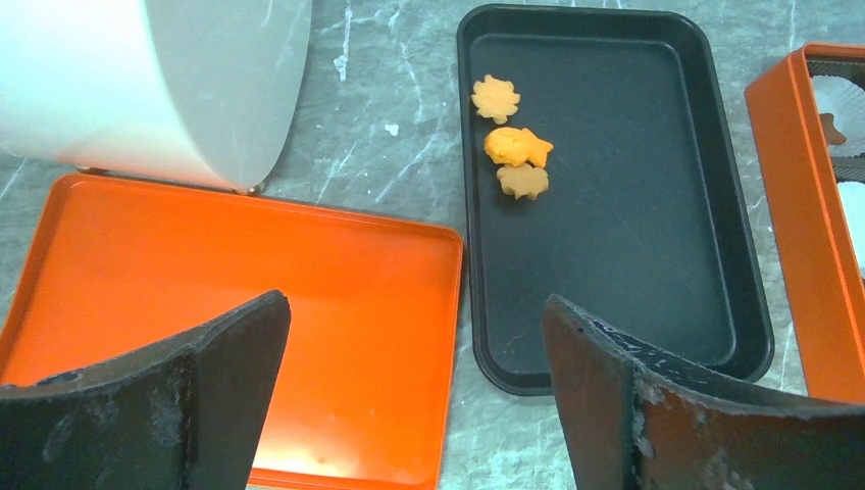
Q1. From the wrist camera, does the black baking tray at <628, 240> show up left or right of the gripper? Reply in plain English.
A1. To grasp the black baking tray at <628, 240>, the jaws have to slide right.

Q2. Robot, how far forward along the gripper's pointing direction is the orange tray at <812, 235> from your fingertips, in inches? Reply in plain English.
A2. The forward offset of the orange tray at <812, 235> from the gripper's fingertips along the tool axis is 6.1 inches.

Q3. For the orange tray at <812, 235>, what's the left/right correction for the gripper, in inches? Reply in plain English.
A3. To be in line with the orange tray at <812, 235>, the fingertips should slide 12.5 inches to the right.

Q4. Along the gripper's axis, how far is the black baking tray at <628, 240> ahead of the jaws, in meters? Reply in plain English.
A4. The approach-axis offset between the TCP and the black baking tray at <628, 240> is 0.166 meters.

